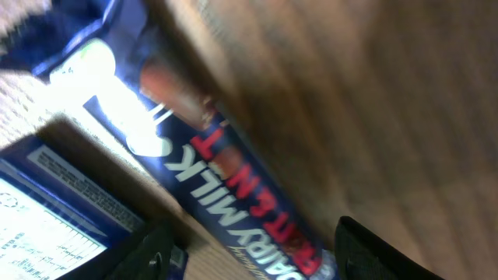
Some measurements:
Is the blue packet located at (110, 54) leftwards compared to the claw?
Yes.
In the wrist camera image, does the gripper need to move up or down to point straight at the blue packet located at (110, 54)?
up
